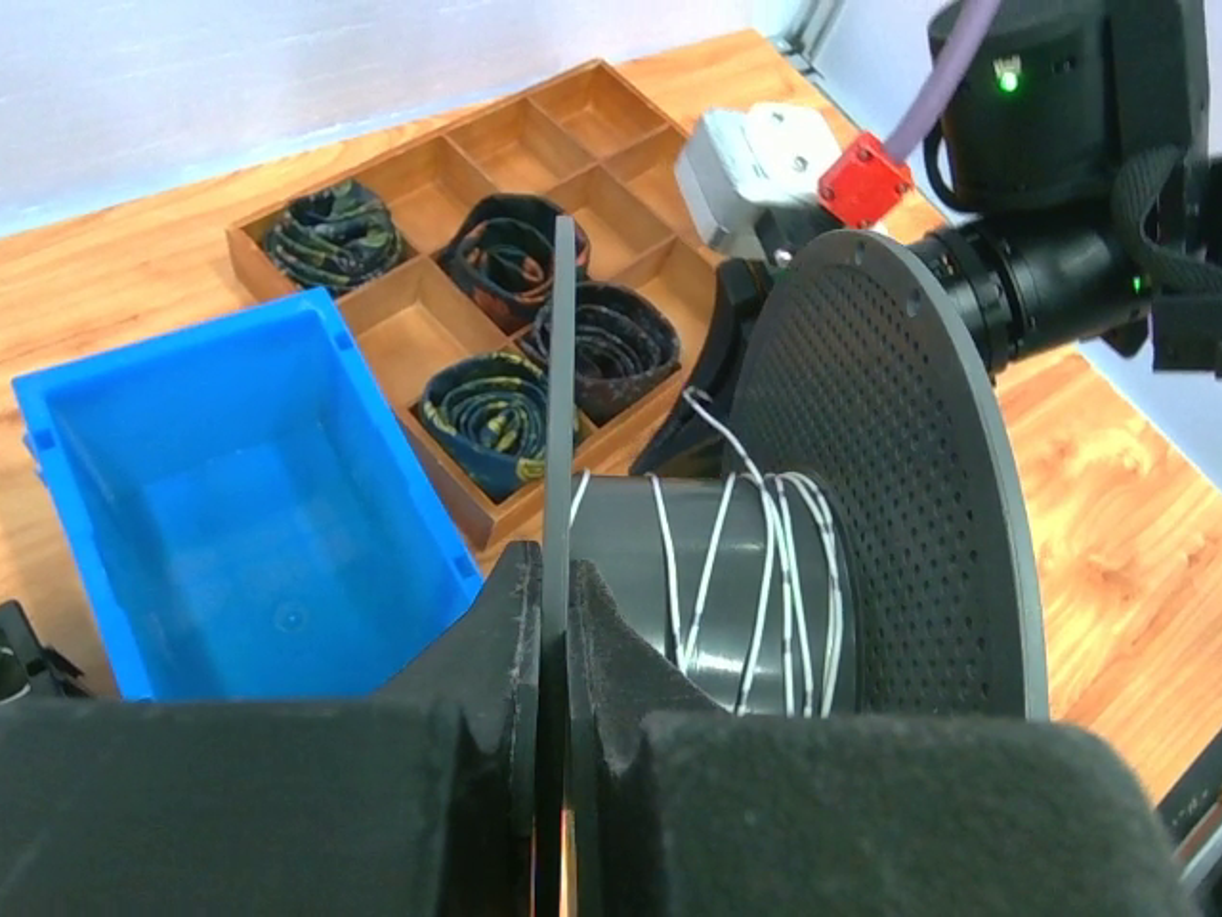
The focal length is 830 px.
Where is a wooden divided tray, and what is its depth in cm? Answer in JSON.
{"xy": [575, 142], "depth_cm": 62.5}
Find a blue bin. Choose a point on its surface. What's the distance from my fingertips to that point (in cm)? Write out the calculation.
Where the fingertips would meet: pixel (555, 569), depth ≈ 14.9 cm
Blue bin: pixel (272, 554), depth ≈ 47.2 cm
Forward = object depth - fingertip depth = 47.2 - 14.9 = 32.3 cm
Right of the fingertips ≈ -16.4 cm
Down from the fingertips ≈ 3.2 cm
Total distance = sqrt(forward^2 + right^2 + down^2) = sqrt(32.3^2 + (-16.4)^2 + 3.2^2) = 36.4 cm
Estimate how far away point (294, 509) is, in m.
0.488
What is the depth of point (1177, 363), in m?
0.263
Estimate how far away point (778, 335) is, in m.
0.205
